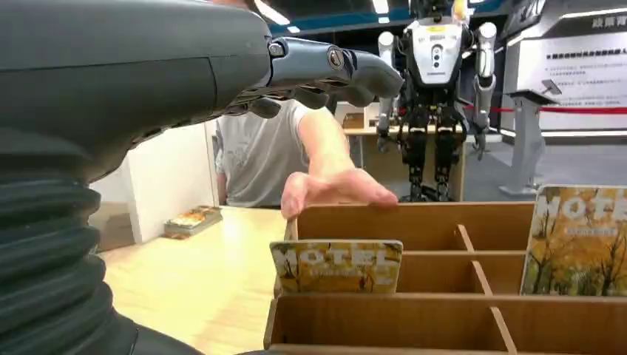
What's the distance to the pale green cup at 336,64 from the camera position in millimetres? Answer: Not in this picture
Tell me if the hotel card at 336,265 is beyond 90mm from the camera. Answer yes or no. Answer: Yes
